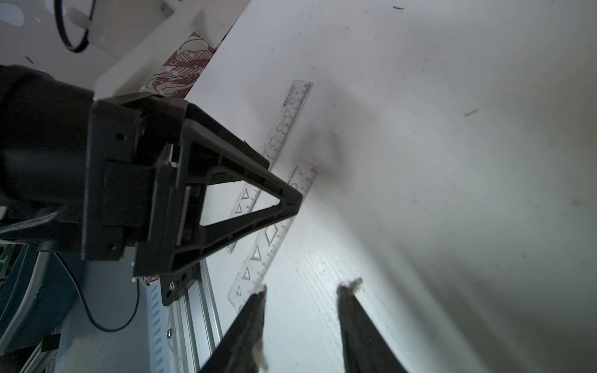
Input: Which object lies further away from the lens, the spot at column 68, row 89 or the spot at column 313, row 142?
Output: the spot at column 313, row 142
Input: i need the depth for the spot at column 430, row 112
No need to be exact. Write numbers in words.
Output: one hundred fifty-eight millimetres
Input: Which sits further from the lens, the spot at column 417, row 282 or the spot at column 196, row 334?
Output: the spot at column 196, row 334
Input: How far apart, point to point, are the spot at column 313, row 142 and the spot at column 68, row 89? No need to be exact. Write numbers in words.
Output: one hundred sixty-eight millimetres
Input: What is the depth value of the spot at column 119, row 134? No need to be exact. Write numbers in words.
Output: eighty-seven millimetres
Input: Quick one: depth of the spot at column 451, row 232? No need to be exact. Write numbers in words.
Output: one hundred thirty-two millimetres
